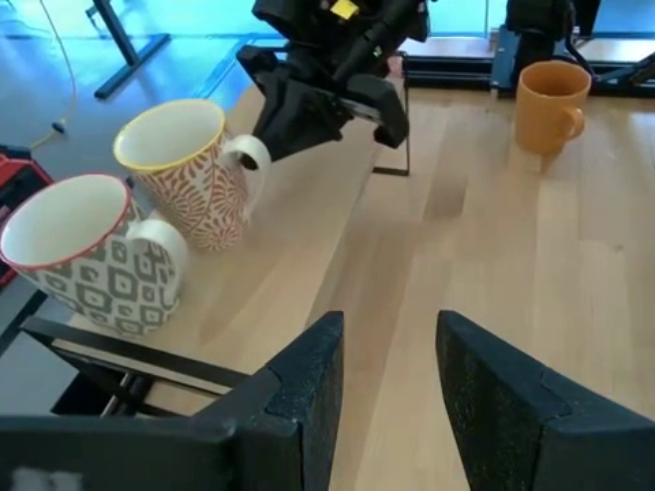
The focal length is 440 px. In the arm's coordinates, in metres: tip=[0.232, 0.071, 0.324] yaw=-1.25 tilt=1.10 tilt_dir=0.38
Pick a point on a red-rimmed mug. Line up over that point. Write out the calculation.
Red-rimmed mug: at (92, 253)
Spot straight below the gripper: below the picture
Error right in the picture ≈ -0.174 m
Error up in the picture ≈ 0.115 m
Picture right, in the arm's axes = (cos(yaw), sin(yaw)) = (cos(-1.25), sin(-1.25)) = (0.315, -0.949)
Picture up, in the arm's axes = (-sin(yaw), cos(yaw)) = (0.949, 0.315)
Move = error right × picture right + error up × picture up = -0.174 × (0.315, -0.949) + 0.115 × (0.949, 0.315) = (0.054, 0.201) m
Goal = tip + move = (0.232, 0.071) + (0.054, 0.201) = (0.286, 0.272) m
Length of the move = √(0.054² + 0.201²) = 0.208 m
Lined up already (within 0.02 m)? 0.208 ≥ 0.02, so no
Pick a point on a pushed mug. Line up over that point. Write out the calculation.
Pushed mug: at (190, 164)
Spot straight below the gripper: below the picture
Error right in the picture ≈ -0.130 m
Error up in the picture ≈ 0.191 m
Picture right, in the arm's axes = (cos(yaw), sin(yaw)) = (cos(-1.25), sin(-1.25)) = (0.315, -0.949)
Picture up, in the arm's axes = (-sin(yaw), cos(yaw)) = (0.949, 0.315)
Move = error right × picture right + error up × picture up = -0.130 × (0.315, -0.949) + 0.191 × (0.949, 0.315) = (0.140, 0.184) m
Goal = tip + move = (0.232, 0.071) + (0.140, 0.184) = (0.372, 0.255) m
Length of the move = √(0.140² + 0.184²) = 0.231 m
Lined up already (within 0.02 m)? 0.231 ≥ 0.02, so no
